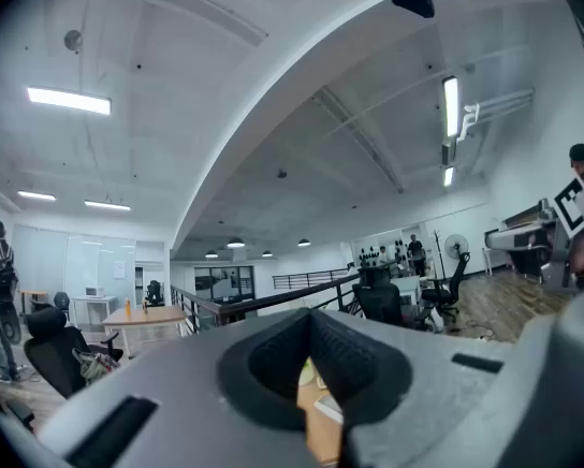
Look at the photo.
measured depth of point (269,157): 324 cm
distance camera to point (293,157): 330 cm
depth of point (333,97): 172 cm
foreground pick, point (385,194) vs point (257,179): Point (257,179)
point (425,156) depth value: 304 cm
